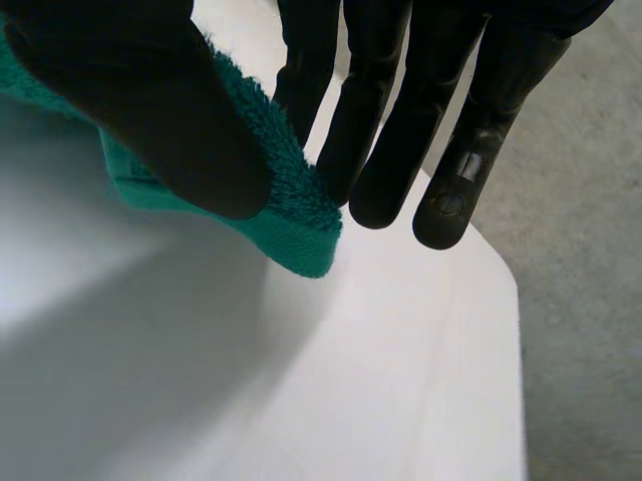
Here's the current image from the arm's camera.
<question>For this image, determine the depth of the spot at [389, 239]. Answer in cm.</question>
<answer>41.6cm</answer>
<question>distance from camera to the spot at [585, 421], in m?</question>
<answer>0.730m</answer>
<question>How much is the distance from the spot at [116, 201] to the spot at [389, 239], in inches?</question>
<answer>10.7in</answer>
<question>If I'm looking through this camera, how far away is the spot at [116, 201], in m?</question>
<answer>0.222m</answer>
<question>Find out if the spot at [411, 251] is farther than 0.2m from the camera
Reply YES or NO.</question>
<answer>YES</answer>
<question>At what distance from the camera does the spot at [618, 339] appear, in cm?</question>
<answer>64.8cm</answer>
